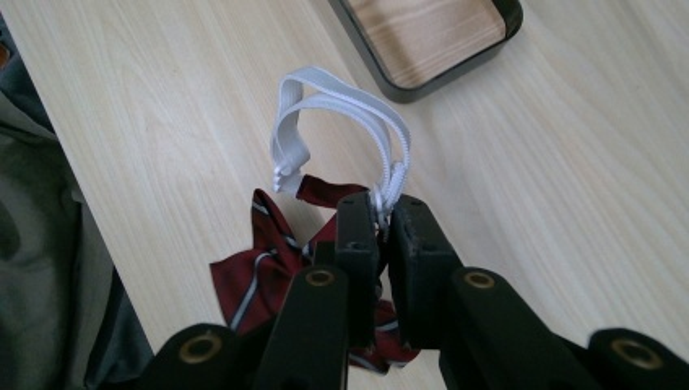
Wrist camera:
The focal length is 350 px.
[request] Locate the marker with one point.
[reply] I can't see the marker here.
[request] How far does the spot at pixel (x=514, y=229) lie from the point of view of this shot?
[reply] 24.5 cm
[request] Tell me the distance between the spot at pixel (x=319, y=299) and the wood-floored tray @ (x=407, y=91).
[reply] 18.6 cm
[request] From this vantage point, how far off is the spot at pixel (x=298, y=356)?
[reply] 5.3 cm
